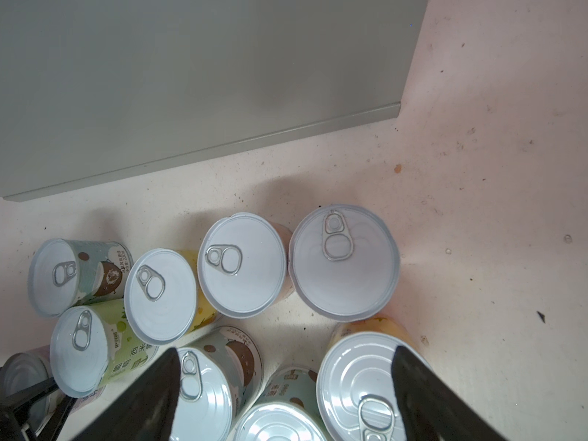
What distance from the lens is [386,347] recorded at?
0.158m

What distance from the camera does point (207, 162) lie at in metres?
0.279

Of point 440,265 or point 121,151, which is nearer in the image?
point 440,265

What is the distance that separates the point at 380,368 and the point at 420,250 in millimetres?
100

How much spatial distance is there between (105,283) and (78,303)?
2.8 cm

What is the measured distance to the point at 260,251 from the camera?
18.6 centimetres

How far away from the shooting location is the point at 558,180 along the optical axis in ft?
0.651

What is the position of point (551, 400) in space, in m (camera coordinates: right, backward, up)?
(0.180, -0.183, -0.118)

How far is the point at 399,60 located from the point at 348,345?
0.180 m

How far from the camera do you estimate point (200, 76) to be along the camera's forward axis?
161 mm

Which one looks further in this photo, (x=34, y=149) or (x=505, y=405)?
(x=34, y=149)

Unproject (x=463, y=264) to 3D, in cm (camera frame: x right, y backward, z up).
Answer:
(13.5, -20.6, -3.3)

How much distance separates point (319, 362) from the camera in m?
0.223

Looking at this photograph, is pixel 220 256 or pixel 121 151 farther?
pixel 121 151

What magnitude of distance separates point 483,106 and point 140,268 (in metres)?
0.323

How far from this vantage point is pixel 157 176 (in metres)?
0.295

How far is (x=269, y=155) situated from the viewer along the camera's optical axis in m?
0.261
